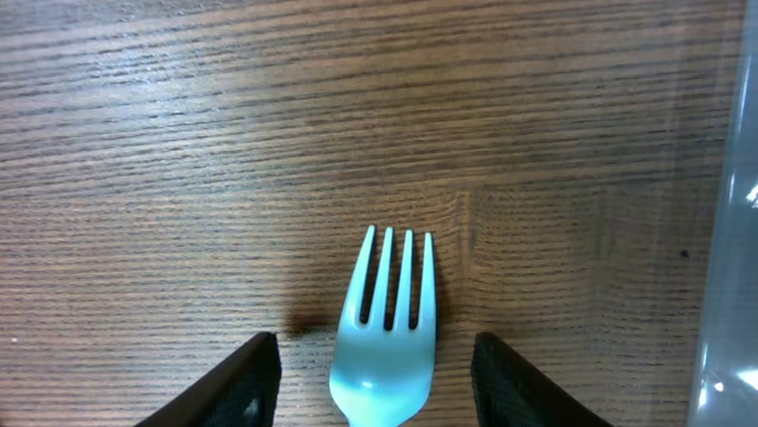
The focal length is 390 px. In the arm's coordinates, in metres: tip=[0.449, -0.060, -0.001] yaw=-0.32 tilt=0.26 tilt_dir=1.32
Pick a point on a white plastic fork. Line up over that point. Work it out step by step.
White plastic fork: at (383, 365)
Going straight down, the gripper lands at: (375, 350)
Offset right in the image ~ 0.002 m
Offset up in the image ~ -0.003 m
Image right, in the arm's axes = (cos(yaw), sin(yaw)) = (cos(-0.32), sin(-0.32)) = (0.949, -0.315)
Image up, in the arm's axes = (-sin(yaw), cos(yaw)) = (0.315, 0.949)
Move = offset right * image right + offset up * image up = 0.002 * (0.949, -0.315) + (-0.003) * (0.315, 0.949) = (0.001, -0.003) m
Goal = tip + move = (0.449, -0.060) + (0.001, -0.003) = (0.450, -0.063) m
Distance to move = sqrt(0.001**2 + (-0.003)**2) = 0.003 m
Lined up before the move (within 0.02 m)? 0.003 < 0.02, so yes
